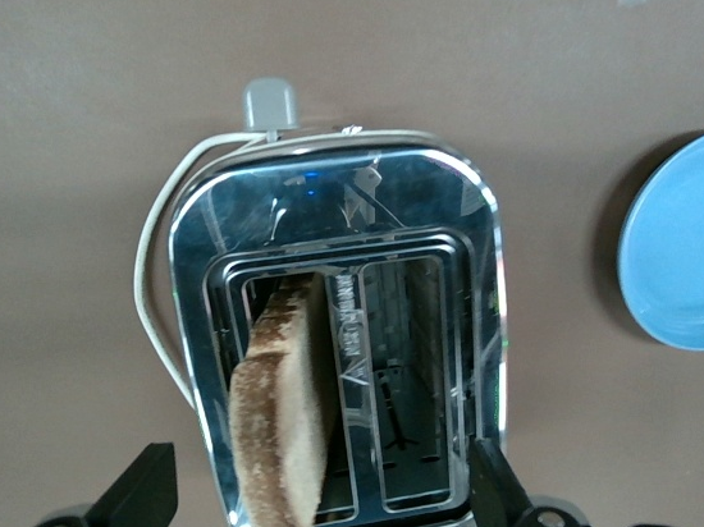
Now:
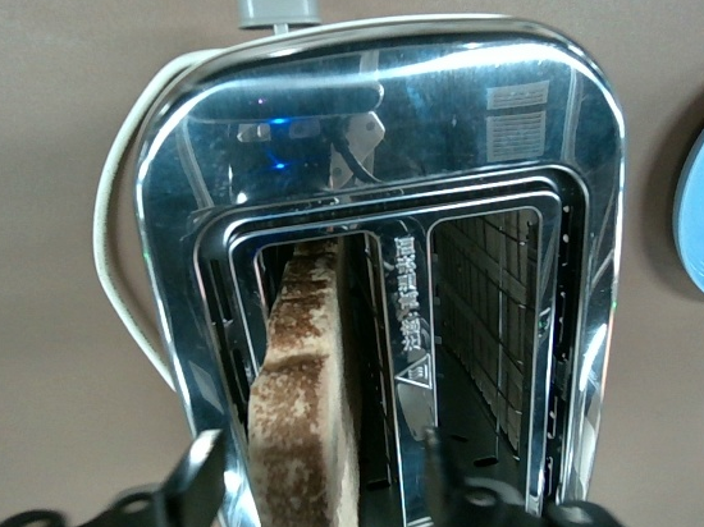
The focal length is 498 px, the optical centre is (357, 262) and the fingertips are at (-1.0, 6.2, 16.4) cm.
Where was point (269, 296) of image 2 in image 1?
[255, 314]
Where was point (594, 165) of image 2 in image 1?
[473, 228]
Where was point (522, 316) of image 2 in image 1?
[439, 336]
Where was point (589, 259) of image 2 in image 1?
[477, 292]
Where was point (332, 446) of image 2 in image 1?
[286, 410]
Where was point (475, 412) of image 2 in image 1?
[430, 423]
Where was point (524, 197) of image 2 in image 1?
[427, 249]
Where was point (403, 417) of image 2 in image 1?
[350, 409]
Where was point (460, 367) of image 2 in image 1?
[424, 389]
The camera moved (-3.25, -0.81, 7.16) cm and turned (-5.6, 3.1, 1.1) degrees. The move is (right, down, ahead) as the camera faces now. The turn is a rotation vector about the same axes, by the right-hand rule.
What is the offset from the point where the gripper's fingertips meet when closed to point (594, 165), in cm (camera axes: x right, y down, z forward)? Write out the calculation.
Match in image 1: (473, 228)
Lens distortion: small
Corrected for the turn = (473, 228) rotated by (5.6, -3.1, -1.1) degrees = (445, 177)
Disparity in x = 445 - 594 = -149 px
Pixels from centre = 445 - 357 = 88 px
Depth = (focal length * move right - pixels from centre * move ahead) / disparity = (498 * (-3.25) - 88 * 7.16) / (-149) = (-1618.5 - 630.08) / (-149) = -2248.58 / (-149) = 15.1 cm
Right of the camera = (x - centre x) * depth / focal length = (594 - 357) * 15.1 / 498 = 7.2 cm
Down from the camera = (y - centre y) * depth / focal length = (165 - 262) * 15.1 / 498 = -2.9 cm
Offset = (right, down, depth) - fingertips = (7.2, -2.9, 15.1) - (-1.0, 6.2, 16.4) = (8.2, -9.1, -1.3) cm
Is that point where the fingertips would close? no
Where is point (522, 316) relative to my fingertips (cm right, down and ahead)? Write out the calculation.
Match in image 1: (439, 336)
Lens distortion: small
Corrected for the turn = (439, 336) rotated by (5.6, -3.1, -1.1) degrees = (412, 285)
Disparity in x = 412 - 522 = -110 px
Pixels from centre = 412 - 357 = 55 px
Depth = (focal length * move right - pixels from centre * move ahead) / disparity = (498 * (-3.25) - 55 * 7.16) / (-110) = (-1618.5 - 393.8) / (-110) = -2012.3 / (-110) = 18.3 cm
Right of the camera = (x - centre x) * depth / focal length = (522 - 357) * 18.3 / 498 = 6.1 cm
Down from the camera = (y - centre y) * depth / focal length = (316 - 262) * 18.3 / 498 = 2.0 cm
Offset = (right, down, depth) - fingertips = (6.1, 2.0, 18.3) - (-1.0, 6.2, 16.4) = (7.1, -4.2, 1.9) cm
Is that point where the fingertips would close? no
